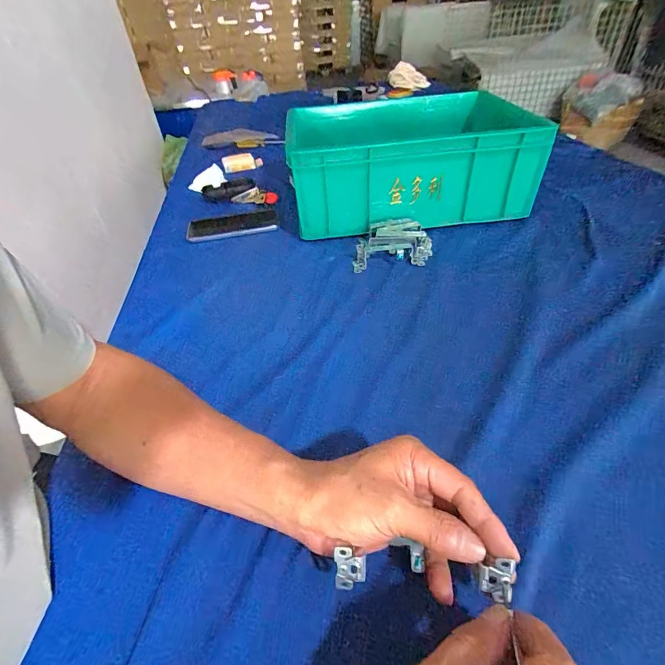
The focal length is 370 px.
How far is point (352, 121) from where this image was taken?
826mm

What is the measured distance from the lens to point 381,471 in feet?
0.794

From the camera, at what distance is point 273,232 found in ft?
2.204

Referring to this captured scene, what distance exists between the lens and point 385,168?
1.888ft

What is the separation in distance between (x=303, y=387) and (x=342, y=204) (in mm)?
311

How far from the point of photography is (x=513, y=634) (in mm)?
191

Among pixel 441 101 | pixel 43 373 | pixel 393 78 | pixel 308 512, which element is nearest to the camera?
pixel 308 512

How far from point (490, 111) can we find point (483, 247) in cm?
33.0

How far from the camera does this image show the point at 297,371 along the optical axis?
648mm

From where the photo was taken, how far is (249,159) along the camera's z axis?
3.061 feet

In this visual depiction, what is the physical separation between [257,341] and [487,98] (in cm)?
64.2

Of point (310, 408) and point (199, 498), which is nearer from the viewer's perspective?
point (199, 498)

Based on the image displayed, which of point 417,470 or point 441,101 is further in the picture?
point 441,101

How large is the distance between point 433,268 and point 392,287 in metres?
0.077

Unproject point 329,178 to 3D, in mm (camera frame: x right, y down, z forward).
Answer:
(-5, -237, 578)

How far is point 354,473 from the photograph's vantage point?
243mm

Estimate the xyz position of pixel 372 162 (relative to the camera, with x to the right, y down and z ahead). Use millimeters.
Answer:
(60, -253, 556)

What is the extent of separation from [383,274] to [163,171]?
1.213m

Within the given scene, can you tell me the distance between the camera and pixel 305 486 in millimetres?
249

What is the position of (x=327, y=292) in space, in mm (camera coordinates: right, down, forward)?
(-9, -68, 634)

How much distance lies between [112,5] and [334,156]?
1.377m

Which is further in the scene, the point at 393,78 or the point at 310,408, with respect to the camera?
the point at 393,78

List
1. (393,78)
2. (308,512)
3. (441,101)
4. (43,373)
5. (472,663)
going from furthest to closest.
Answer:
(393,78)
(441,101)
(43,373)
(308,512)
(472,663)
